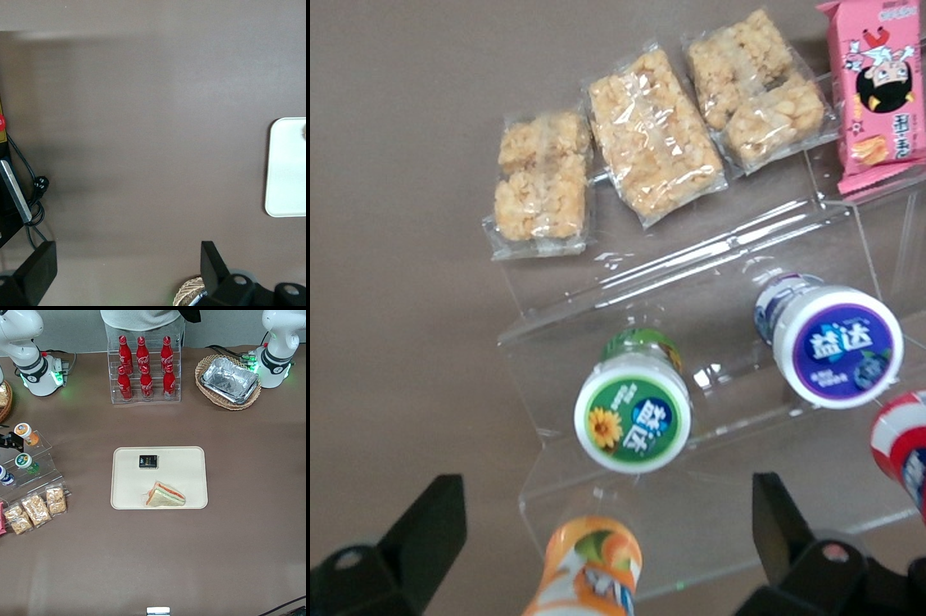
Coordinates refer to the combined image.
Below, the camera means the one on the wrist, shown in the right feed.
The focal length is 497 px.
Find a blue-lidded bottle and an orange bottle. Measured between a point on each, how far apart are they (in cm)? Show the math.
Blue-lidded bottle: at (829, 344), depth ≈ 21.9 cm
Orange bottle: at (589, 569), depth ≈ 22.3 cm
Offset in the image plane ≈ 14.8 cm
Depth offset = 22.3 - 21.9 = 0.4 cm
Straight-line distance = √(offset in the image plane² + depth offset²) = √(14.8² + 0.4²) = 14.8 cm
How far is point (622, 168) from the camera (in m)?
0.34
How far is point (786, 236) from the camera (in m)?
0.38
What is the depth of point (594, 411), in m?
0.23
